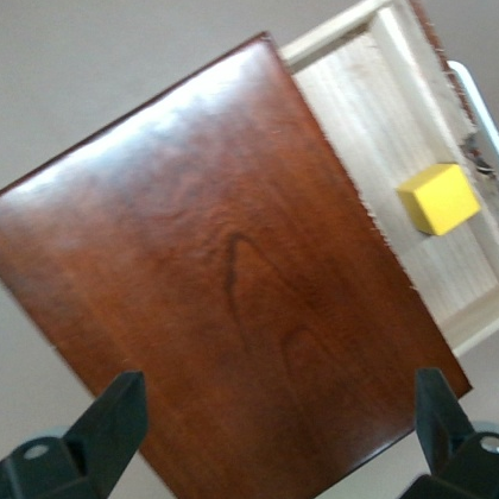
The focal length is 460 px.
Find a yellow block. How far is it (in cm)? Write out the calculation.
Pixel: (437, 199)
Endpoints: (410, 217), (468, 182)
Size in the image = sqrt((468 - 410)**2 + (217 - 182)**2) = 68 px
Actual size ~ 6.2 cm
Distance = focal length * actual size / size in the image = 460 * 6.2 / 68 = 41.9 cm
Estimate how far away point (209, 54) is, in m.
0.527
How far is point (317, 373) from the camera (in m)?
0.375
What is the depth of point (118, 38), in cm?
51.0
